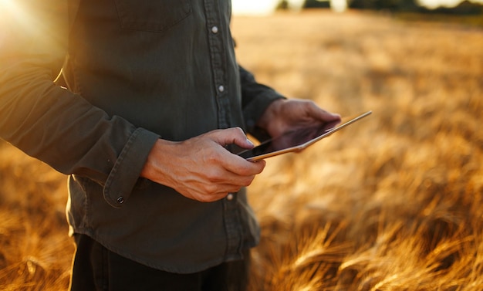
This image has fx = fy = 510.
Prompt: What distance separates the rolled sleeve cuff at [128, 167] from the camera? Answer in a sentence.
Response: The camera depth at the rolled sleeve cuff at [128, 167] is 22.5 inches.

